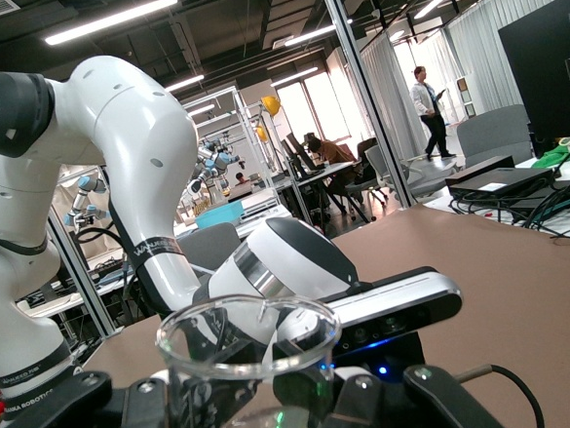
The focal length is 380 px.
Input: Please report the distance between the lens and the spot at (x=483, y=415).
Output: ~88 mm
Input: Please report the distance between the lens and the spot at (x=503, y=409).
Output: ~423 mm
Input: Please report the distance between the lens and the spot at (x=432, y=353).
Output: ~564 mm
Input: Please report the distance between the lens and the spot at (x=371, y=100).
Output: ~1321 mm
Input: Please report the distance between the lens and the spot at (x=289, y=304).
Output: ~145 mm
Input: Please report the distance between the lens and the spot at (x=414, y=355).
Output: ~250 mm
